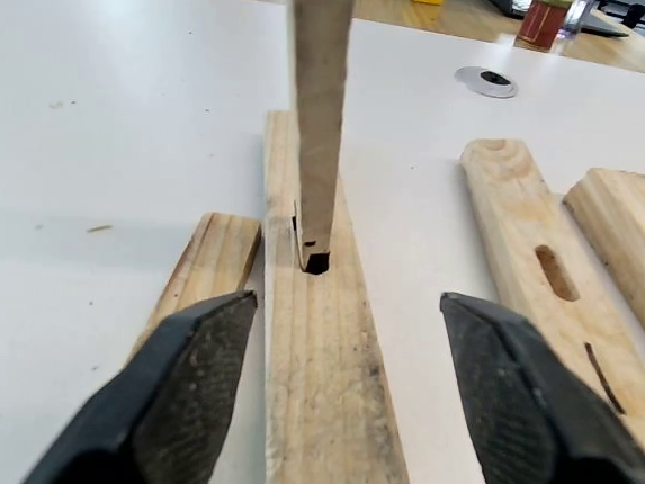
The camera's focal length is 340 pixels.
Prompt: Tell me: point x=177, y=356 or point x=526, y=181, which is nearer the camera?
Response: point x=177, y=356

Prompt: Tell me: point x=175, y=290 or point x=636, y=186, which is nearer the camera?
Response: point x=175, y=290

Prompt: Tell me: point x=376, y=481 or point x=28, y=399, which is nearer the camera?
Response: point x=376, y=481

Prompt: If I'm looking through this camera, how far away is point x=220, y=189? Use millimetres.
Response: about 189 millimeters

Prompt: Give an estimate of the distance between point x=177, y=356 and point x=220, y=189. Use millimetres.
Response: about 139 millimeters

